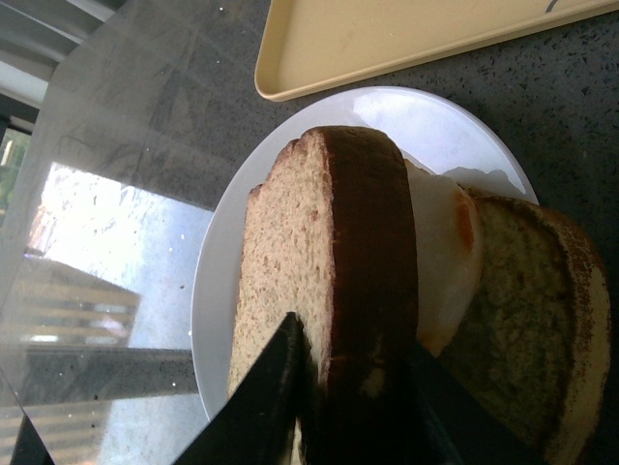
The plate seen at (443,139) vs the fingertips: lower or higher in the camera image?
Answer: higher
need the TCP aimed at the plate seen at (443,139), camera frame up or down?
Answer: up
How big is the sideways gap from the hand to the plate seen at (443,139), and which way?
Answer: 4.7 centimeters to the right
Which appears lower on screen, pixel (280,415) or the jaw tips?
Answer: pixel (280,415)
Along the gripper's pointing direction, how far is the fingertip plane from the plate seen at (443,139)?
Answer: roughly 8.1 centimeters
